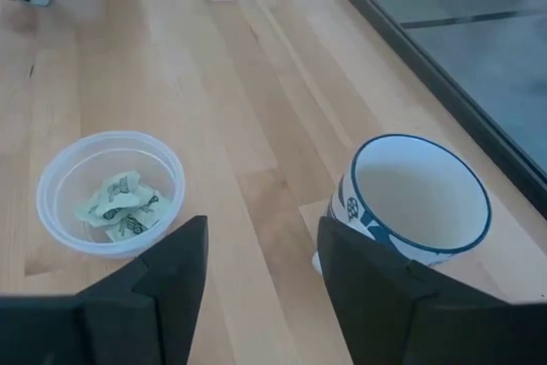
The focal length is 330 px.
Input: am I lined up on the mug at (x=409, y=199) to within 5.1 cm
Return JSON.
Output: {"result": false}
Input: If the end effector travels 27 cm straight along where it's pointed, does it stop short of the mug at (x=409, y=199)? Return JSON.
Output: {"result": false}
